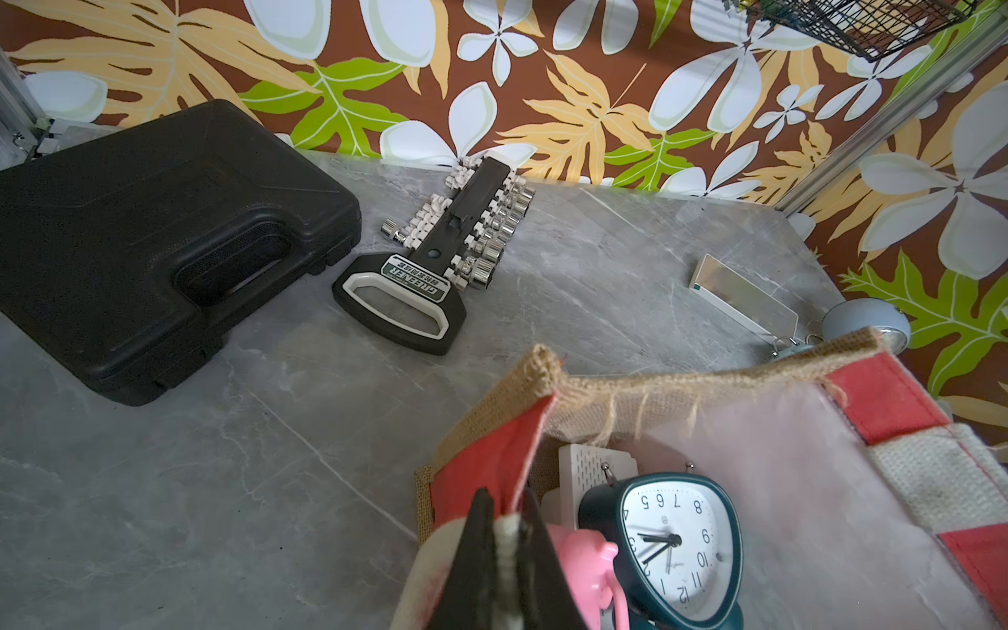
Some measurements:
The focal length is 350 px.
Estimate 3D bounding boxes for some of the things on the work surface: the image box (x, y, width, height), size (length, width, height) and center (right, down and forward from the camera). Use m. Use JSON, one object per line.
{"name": "socket wrench set", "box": [333, 157, 201, 198], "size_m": [0.291, 0.126, 0.021], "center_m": [-0.062, -0.087, 0.425]}

